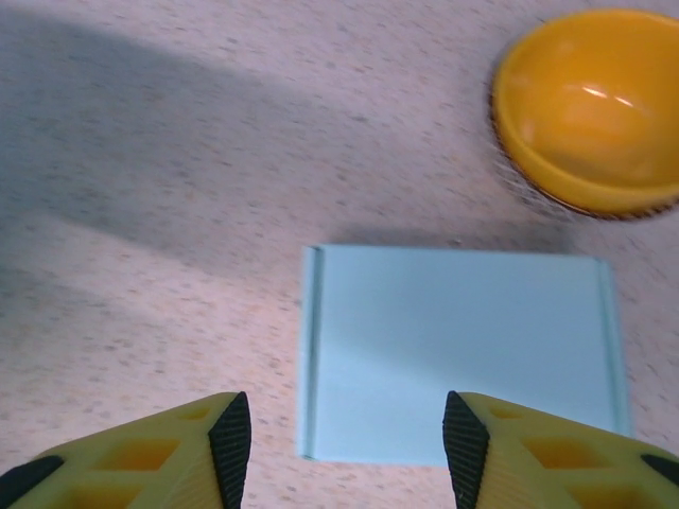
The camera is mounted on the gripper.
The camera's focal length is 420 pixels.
From where the picture was taken, the flat light blue box located at (x=462, y=351) is about 8 in away.
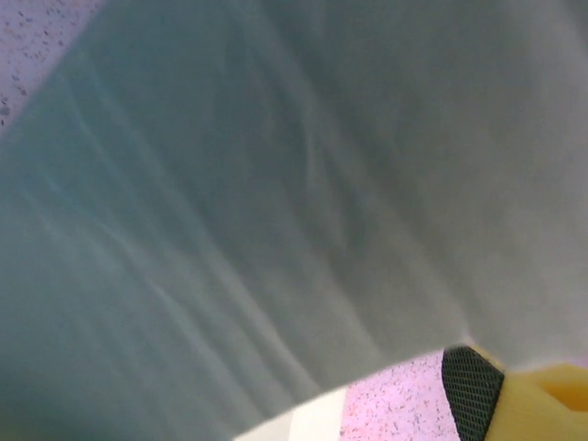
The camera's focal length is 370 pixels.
From where the picture was taken, pixel (x=375, y=433) is about 11 in away.
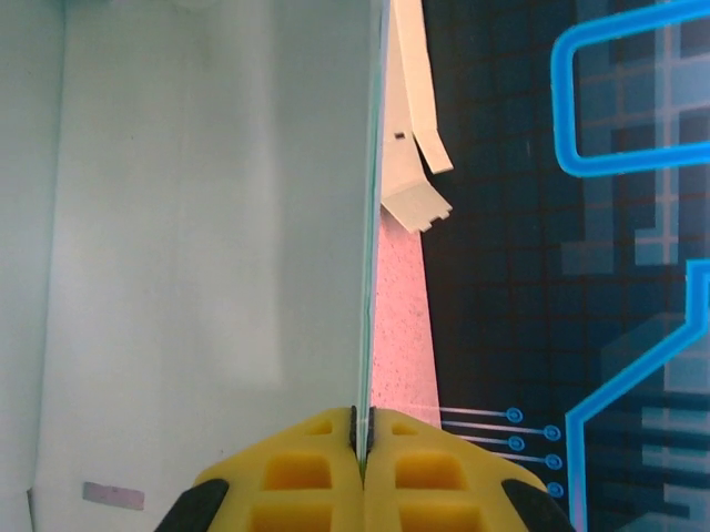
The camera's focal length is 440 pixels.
From where the picture was taken, pixel (x=537, y=370) is about 19 in away.
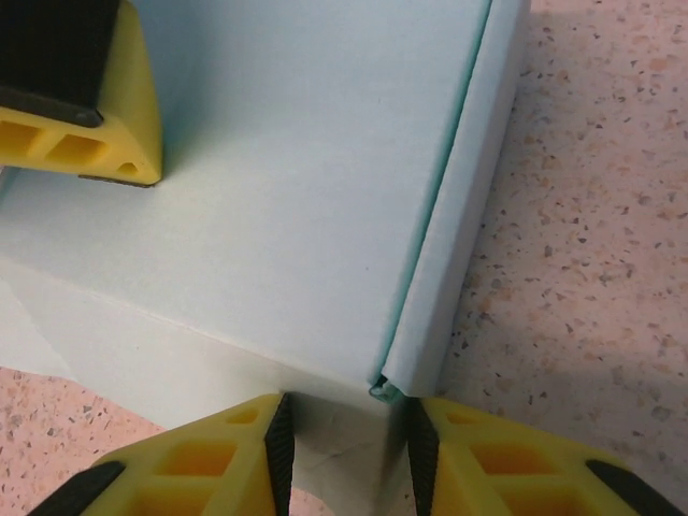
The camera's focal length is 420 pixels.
From where the picture was taken, pixel (x=154, y=33) is about 5 in away.
